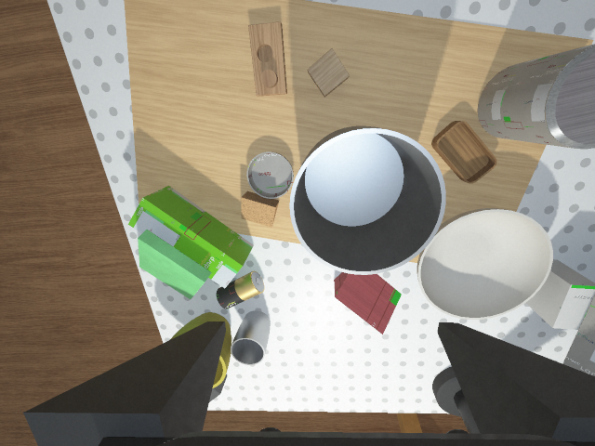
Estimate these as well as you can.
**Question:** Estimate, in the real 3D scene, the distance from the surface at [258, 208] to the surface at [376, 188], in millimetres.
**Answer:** 147

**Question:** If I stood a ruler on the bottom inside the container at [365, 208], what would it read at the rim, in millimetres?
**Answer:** 107

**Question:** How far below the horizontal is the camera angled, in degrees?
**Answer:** 68

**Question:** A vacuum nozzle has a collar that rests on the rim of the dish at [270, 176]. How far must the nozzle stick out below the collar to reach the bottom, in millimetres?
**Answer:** 11

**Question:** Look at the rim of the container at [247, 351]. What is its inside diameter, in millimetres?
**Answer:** 44

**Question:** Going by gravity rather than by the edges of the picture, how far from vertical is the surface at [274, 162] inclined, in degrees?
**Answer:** 90

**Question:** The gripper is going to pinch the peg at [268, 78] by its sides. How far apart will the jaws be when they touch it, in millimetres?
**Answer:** 17

